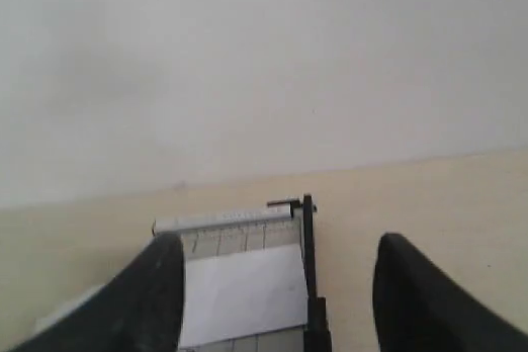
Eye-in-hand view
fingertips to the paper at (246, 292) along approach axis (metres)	0.29
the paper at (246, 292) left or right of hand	left
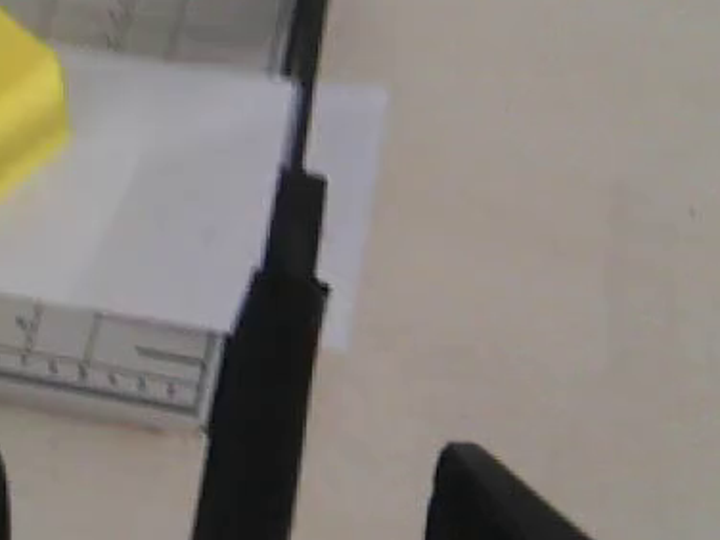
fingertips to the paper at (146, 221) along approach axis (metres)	0.22
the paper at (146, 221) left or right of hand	left
